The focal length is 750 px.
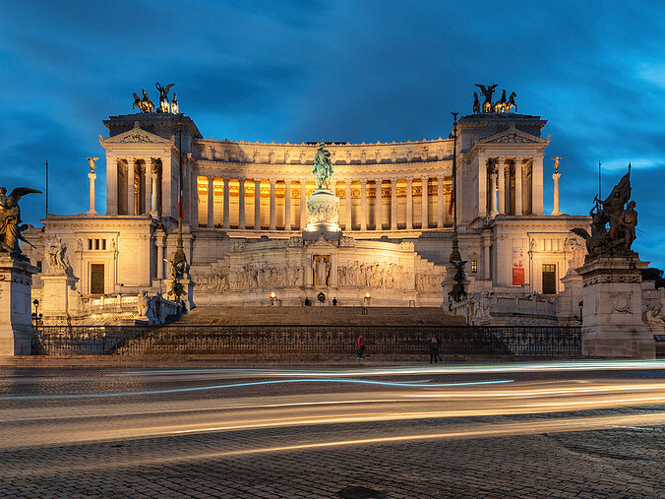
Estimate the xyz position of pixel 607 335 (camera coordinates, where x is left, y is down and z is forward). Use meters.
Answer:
(-10.43, 3.24, 28.66)

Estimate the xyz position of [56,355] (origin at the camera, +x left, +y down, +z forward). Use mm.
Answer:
(11035, 4245, 29929)

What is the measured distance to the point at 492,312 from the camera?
4304 cm

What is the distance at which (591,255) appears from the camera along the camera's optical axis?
96.6 feet

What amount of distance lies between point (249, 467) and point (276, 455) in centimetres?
76

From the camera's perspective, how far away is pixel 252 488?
23.5 ft

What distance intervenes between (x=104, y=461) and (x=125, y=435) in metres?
1.90

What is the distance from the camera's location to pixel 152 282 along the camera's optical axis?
7694 centimetres

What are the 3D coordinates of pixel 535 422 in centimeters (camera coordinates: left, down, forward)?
(-318, 270, 1187)

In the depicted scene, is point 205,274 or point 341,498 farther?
point 205,274

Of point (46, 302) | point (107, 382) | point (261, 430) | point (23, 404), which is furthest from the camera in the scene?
point (46, 302)

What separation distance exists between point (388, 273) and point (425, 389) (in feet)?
160

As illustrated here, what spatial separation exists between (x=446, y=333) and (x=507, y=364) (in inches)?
257

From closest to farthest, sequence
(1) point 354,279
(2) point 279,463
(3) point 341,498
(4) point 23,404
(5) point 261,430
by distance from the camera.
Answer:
1. (3) point 341,498
2. (2) point 279,463
3. (5) point 261,430
4. (4) point 23,404
5. (1) point 354,279

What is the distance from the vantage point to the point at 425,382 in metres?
20.3

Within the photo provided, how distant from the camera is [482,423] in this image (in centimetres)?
1180

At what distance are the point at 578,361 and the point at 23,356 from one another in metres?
20.7

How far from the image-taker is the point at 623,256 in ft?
91.4

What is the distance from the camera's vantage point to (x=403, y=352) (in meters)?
33.9

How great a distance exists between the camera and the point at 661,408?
13.9 metres

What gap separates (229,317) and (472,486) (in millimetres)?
37856

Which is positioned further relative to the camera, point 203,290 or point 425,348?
point 203,290

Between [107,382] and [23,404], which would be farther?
[107,382]
